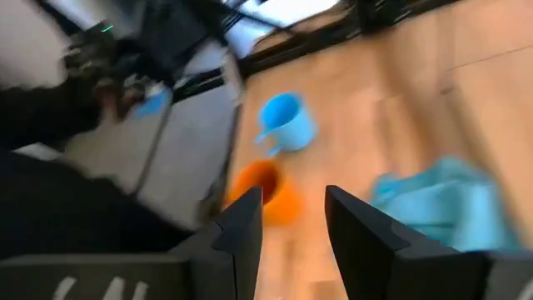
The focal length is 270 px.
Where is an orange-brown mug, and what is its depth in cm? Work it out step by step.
Location: (263, 175)
Edge pixels: (237, 177), (300, 207)
Span in pixels = sqrt((300 - 237)**2 + (207 - 177)**2) = 70 px
Real span ~ 11.7 cm
Distance = focal length * real span / span in pixels = 270 * 11.7 / 70 = 45.1 cm
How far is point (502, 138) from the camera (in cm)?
35.1
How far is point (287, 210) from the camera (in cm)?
43.4
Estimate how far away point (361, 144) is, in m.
0.496
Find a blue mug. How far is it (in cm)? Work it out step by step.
Location: (298, 124)
Edge pixels: (268, 101), (294, 150)
Span in pixels = sqrt((294 - 268)**2 + (150 - 101)**2) = 55 px
Real span ~ 11.0 cm
Distance = focal length * real span / span in pixels = 270 * 11.0 / 55 = 54.0 cm
